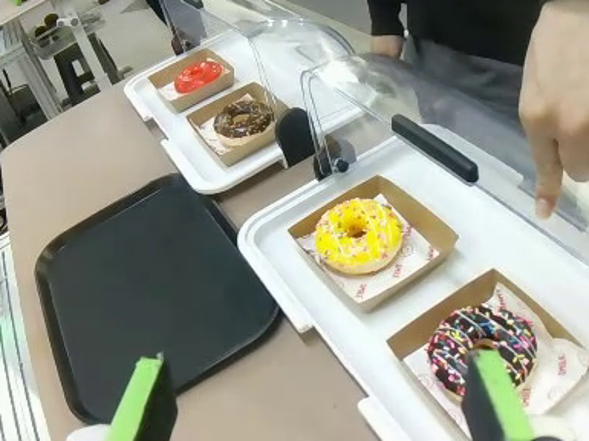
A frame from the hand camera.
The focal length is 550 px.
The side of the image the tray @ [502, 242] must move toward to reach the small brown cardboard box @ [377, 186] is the left.
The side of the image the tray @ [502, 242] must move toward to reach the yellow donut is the left.
